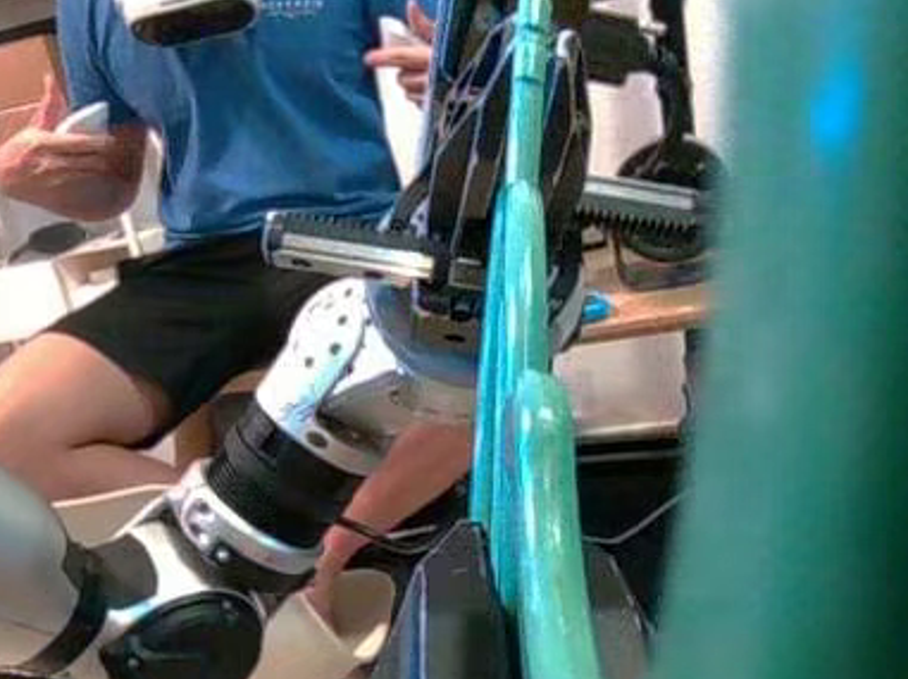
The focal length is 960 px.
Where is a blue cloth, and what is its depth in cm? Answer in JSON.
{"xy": [268, 110], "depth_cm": 107.6}
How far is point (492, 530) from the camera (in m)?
0.108
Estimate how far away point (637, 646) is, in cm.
7.8
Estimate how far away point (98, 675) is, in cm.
37.3
